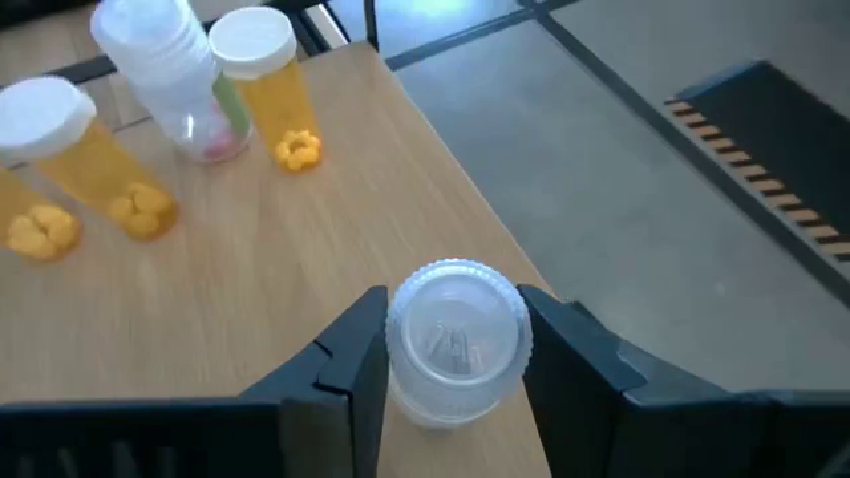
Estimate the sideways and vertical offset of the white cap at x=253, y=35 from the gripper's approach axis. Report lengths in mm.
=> Shift 64 mm to the left and 69 mm up.
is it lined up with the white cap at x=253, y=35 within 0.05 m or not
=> No.
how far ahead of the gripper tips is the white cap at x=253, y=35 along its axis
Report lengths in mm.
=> 51 mm ahead.
